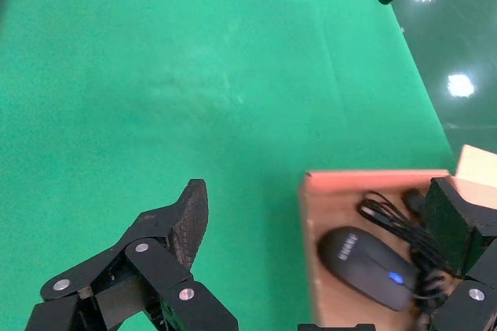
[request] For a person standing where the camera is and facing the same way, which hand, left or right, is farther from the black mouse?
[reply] left
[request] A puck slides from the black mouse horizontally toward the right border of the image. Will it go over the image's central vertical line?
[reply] no
